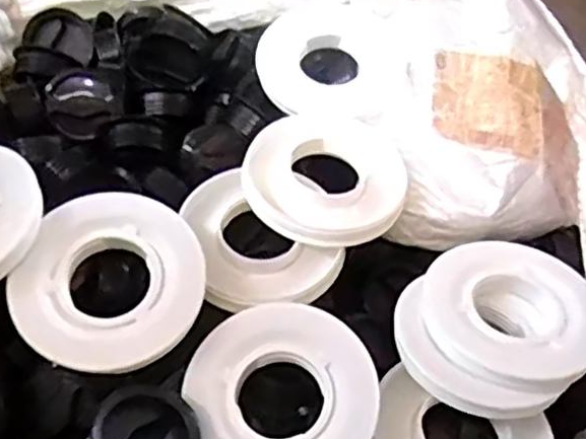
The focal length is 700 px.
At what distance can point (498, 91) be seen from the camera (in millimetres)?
547

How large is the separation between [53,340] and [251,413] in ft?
0.482

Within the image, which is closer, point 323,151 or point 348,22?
point 323,151

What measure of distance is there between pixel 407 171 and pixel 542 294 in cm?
14.4

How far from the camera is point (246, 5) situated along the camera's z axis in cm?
71.5

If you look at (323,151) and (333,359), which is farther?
(323,151)

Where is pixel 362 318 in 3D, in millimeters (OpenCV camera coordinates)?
(54, 77, 539)

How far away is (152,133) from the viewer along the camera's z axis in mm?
584

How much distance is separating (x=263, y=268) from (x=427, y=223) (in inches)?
5.61

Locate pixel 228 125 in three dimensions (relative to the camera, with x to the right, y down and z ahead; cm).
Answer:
(-5.7, -8.3, 61.6)

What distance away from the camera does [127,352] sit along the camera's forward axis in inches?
18.18

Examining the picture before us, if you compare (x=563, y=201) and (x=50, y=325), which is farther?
(x=563, y=201)

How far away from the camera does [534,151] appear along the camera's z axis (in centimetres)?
56.5

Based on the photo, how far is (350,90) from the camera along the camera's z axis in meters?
0.629

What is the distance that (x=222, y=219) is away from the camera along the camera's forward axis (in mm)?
543

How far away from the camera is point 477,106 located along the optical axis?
0.549m

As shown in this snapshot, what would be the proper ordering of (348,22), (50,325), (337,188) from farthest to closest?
(348,22), (337,188), (50,325)

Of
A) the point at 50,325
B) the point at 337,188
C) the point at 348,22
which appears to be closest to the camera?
the point at 50,325

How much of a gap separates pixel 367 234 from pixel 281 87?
0.591ft

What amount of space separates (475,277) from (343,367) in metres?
0.127

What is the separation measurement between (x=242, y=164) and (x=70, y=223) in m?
0.144

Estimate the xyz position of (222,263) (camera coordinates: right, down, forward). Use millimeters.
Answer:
(-53, 33, 528)

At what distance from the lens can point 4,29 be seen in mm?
714
